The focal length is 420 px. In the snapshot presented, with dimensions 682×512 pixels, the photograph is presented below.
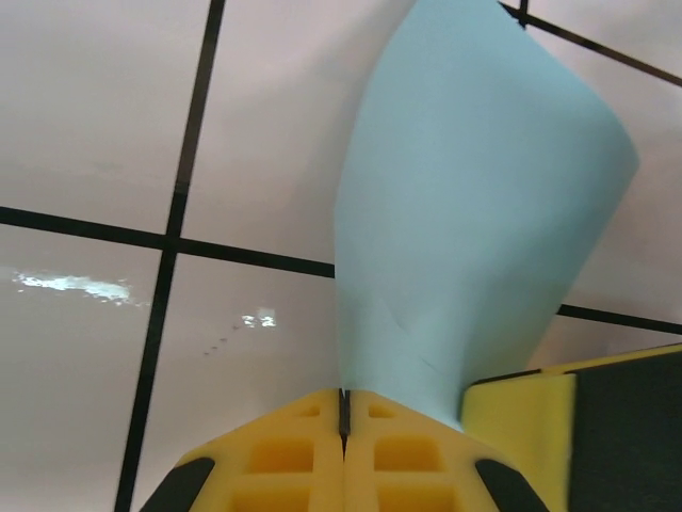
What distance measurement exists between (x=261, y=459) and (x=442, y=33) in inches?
5.32

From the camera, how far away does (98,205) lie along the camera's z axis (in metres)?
0.105

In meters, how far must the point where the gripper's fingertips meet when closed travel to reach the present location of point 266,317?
0.036

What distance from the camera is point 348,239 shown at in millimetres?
124

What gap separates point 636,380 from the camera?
0.297ft

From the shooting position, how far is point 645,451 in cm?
8.7

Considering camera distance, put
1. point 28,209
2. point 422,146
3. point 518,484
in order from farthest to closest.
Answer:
point 422,146 > point 28,209 > point 518,484

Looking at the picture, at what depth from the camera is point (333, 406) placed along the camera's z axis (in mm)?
81

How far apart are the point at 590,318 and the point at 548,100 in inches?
3.13

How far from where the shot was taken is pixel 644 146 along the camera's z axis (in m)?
0.163

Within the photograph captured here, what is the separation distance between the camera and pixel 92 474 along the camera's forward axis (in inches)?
3.98

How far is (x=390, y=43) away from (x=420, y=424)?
0.112 m

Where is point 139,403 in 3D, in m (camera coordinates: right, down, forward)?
(-0.050, 0.036, 0.105)

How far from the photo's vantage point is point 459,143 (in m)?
0.137

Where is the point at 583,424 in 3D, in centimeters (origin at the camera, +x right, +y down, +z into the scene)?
(5.5, 3.7, 9.4)

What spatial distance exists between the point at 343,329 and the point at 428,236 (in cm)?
3.9

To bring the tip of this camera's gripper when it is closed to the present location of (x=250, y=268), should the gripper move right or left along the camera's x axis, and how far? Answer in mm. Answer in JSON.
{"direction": "left", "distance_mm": 25}

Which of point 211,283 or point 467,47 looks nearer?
point 211,283

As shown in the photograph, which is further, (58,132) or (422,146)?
(422,146)

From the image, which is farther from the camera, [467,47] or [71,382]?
[467,47]

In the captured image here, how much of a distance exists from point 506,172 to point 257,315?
9.5cm

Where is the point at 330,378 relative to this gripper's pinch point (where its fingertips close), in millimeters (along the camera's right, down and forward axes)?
(-4, 0, 27)

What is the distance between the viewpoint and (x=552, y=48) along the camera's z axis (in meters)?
0.152

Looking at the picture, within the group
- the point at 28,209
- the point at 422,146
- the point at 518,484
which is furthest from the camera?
the point at 422,146

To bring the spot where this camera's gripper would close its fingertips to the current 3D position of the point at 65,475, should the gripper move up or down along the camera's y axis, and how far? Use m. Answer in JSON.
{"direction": "down", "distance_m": 0.017}

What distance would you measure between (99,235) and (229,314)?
38 millimetres

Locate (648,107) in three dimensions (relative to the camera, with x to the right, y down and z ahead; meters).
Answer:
(0.122, -0.060, 0.165)
